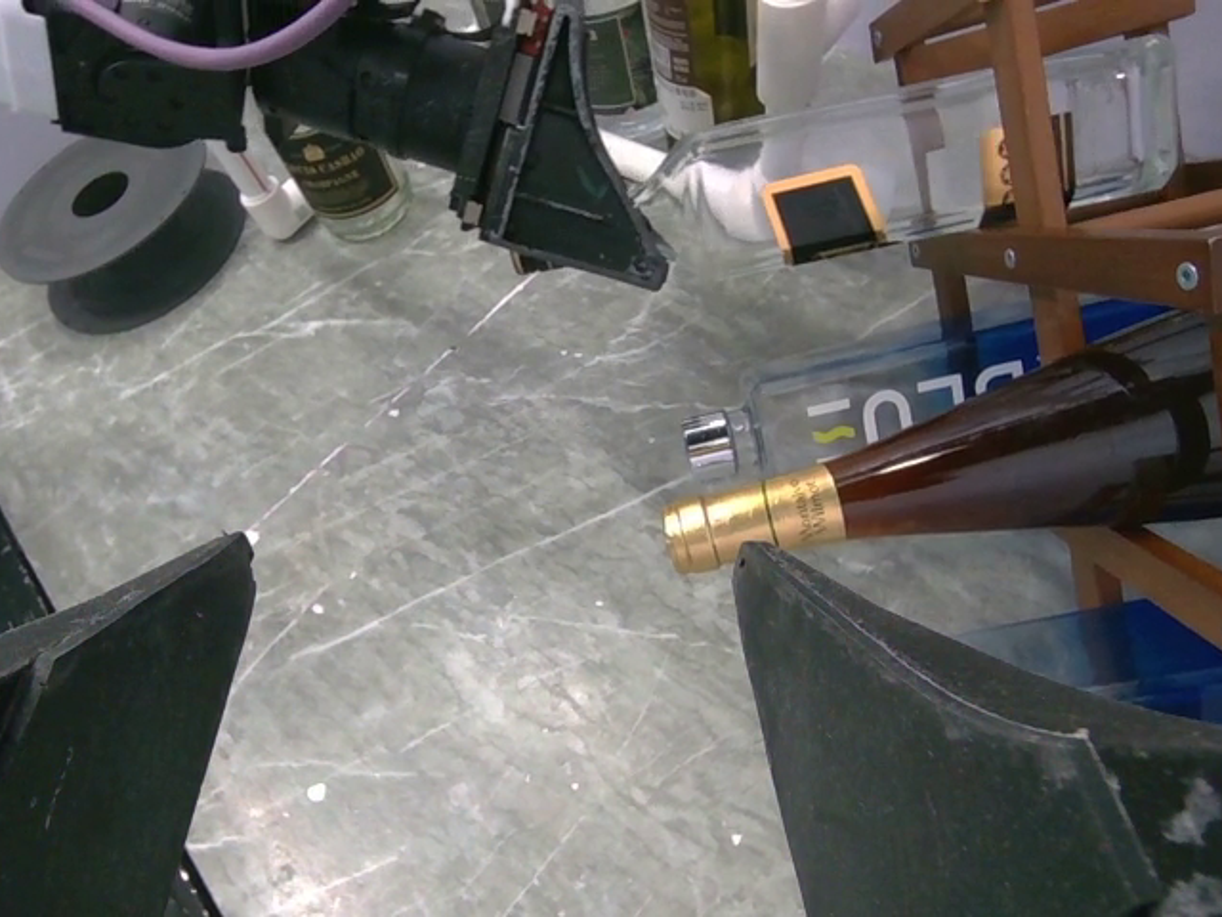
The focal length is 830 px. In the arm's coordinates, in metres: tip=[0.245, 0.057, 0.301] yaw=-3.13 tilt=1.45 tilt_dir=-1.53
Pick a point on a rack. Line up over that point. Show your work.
Rack: at (1150, 249)
Spot straight below the gripper: (673, 823)
Offset right in the picture ≈ 0.171 m
Offset up in the picture ≈ 0.112 m
Picture right, in the arm's axes = (cos(yaw), sin(yaw)) = (cos(-3.13), sin(-3.13)) = (-1.000, -0.012)
Picture up, in the arm's axes = (-sin(yaw), cos(yaw)) = (0.012, -1.000)
Move = offset right × picture right + offset up × picture up = 0.171 × (-1.000, -0.012) + 0.112 × (0.012, -1.000) = (-0.170, -0.114) m
Goal = tip + move = (0.245, 0.057) + (-0.170, -0.114) = (0.075, -0.057) m
Length of the move = √((-0.170)² + (-0.114)²) = 0.205 m
Lined up to begin with (within 0.02 m)? 0.205 ≥ 0.02, so no
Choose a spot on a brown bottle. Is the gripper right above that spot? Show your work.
Brown bottle: at (1081, 447)
Spot straight below the gripper: (673, 823)
Offset right in the picture ≈ 0.161 m
Offset up in the picture ≈ 0.085 m
Picture right, in the arm's axes = (cos(yaw), sin(yaw)) = (cos(-3.13), sin(-3.13)) = (-1.000, -0.012)
Picture up, in the arm's axes = (-sin(yaw), cos(yaw)) = (0.012, -1.000)
Move = offset right × picture right + offset up × picture up = 0.161 × (-1.000, -0.012) + 0.085 × (0.012, -1.000) = (-0.160, -0.087) m
Goal = tip + move = (0.245, 0.057) + (-0.160, -0.087) = (0.085, -0.030) m
Length of the move = √((-0.160)² + (-0.087)²) = 0.182 m
Lined up (within 0.02 m)? 0.182 ≥ 0.02, so no
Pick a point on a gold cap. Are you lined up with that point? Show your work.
Gold cap: at (783, 511)
Spot straight below the gripper: (673, 823)
Offset right in the picture ≈ 0.064 m
Offset up in the picture ≈ 0.078 m
Picture right, in the arm's axes = (cos(yaw), sin(yaw)) = (cos(-3.13), sin(-3.13)) = (-1.000, -0.012)
Picture up, in the arm's axes = (-sin(yaw), cos(yaw)) = (0.012, -1.000)
Move = offset right × picture right + offset up × picture up = 0.064 × (-1.000, -0.012) + 0.078 × (0.012, -1.000) = (-0.063, -0.079) m
Goal = tip + move = (0.245, 0.057) + (-0.063, -0.079) = (0.182, -0.022) m
Length of the move = √((-0.063)² + (-0.079)²) = 0.101 m
Lined up (within 0.02 m)? 0.101 ≥ 0.02, so no
